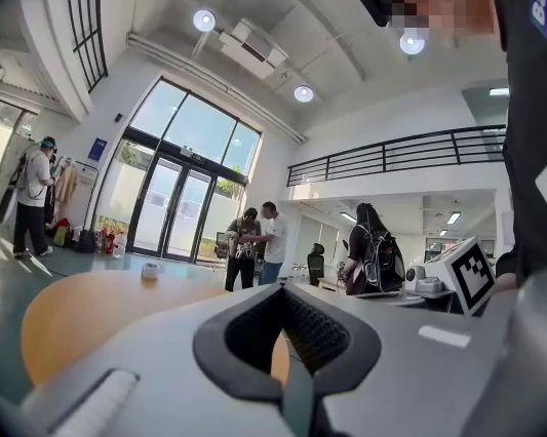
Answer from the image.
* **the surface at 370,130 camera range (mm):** 2940
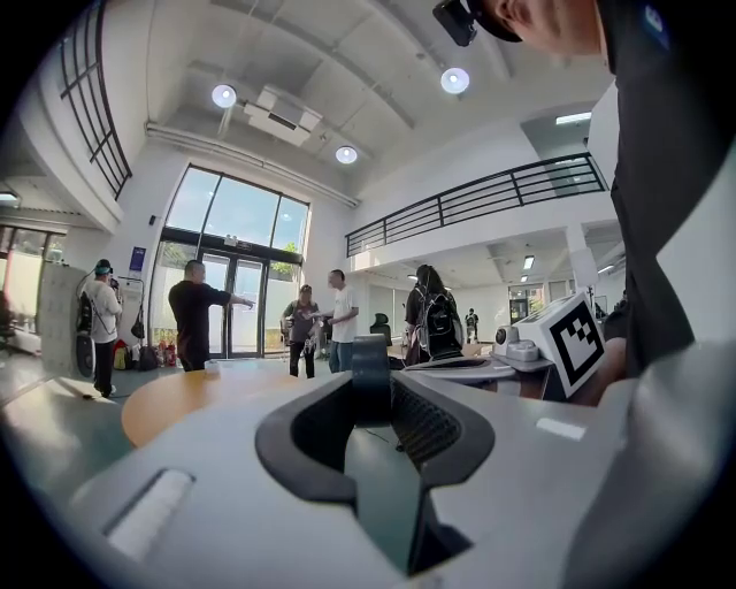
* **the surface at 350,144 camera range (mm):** 3783
